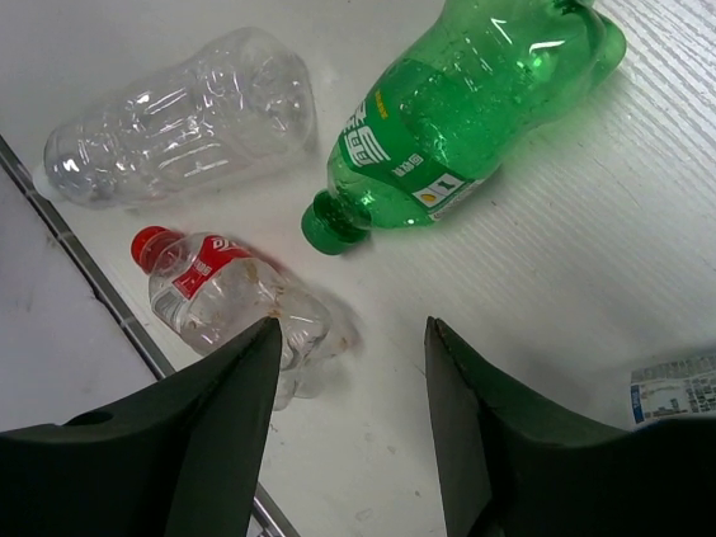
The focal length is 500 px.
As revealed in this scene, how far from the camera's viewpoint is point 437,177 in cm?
19.3

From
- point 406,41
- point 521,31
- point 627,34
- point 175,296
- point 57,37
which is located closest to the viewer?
point 521,31

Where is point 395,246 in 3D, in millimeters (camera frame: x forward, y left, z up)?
(259, -20, 11)

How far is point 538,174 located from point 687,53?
0.228 feet

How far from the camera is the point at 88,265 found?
0.40 meters

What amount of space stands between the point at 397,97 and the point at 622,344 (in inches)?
5.59

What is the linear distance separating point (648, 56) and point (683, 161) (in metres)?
0.04

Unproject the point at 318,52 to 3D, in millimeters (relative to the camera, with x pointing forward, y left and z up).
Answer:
(265, 21, 115)

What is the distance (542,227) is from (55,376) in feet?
1.42

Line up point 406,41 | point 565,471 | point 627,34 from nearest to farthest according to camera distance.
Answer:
point 565,471, point 627,34, point 406,41

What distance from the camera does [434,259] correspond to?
24.9 centimetres

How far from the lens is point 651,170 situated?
19.6 centimetres

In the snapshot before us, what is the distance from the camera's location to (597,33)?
152 mm

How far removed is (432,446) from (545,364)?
3.11 inches

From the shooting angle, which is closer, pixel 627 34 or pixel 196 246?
pixel 627 34

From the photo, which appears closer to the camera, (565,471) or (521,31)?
(565,471)

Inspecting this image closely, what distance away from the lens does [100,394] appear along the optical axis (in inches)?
16.25

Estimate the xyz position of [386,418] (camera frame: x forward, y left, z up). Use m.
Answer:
(0.279, -0.016, -0.084)

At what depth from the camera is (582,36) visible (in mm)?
152

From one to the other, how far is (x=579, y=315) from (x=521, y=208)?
0.179 ft

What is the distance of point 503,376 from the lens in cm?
9.9

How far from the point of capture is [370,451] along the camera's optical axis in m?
0.29
